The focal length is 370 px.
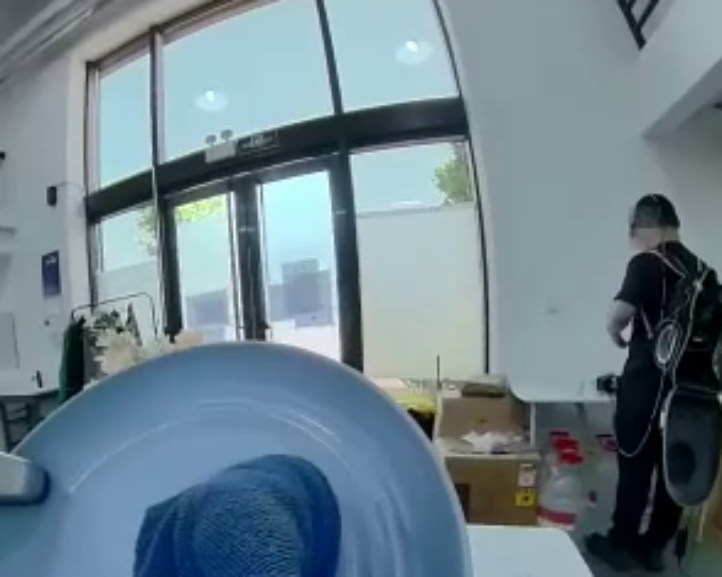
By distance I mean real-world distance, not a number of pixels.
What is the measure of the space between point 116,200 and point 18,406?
7.722 ft

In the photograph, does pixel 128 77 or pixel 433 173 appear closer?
pixel 433 173

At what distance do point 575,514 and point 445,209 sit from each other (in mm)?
2108

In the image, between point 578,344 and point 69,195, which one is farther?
point 69,195

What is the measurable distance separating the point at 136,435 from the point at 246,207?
10.066 feet

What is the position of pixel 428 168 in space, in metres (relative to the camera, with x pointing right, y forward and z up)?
(0.512, 2.951, 0.898)

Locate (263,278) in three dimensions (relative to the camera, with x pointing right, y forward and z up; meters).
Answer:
(-0.757, 2.959, 0.098)

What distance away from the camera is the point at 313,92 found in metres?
3.096

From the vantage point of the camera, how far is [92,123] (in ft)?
11.079

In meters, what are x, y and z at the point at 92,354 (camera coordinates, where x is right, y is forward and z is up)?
(-2.231, 2.568, -0.441)

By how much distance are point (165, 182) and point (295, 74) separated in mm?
1439

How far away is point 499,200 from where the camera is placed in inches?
99.48

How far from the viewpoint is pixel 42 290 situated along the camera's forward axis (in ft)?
9.498

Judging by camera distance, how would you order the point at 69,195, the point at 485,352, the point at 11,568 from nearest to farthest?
1. the point at 11,568
2. the point at 485,352
3. the point at 69,195

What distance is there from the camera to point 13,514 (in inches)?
4.68

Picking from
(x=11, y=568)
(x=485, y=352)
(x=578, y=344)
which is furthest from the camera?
(x=485, y=352)

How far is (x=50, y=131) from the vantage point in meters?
3.126

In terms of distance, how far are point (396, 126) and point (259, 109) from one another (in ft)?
3.756

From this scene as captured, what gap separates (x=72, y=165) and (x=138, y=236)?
3.713 feet

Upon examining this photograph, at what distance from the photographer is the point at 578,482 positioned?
5.061 feet

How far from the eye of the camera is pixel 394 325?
2.794 m

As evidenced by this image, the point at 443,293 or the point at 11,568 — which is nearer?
the point at 11,568

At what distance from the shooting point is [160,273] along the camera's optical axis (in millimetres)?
3005
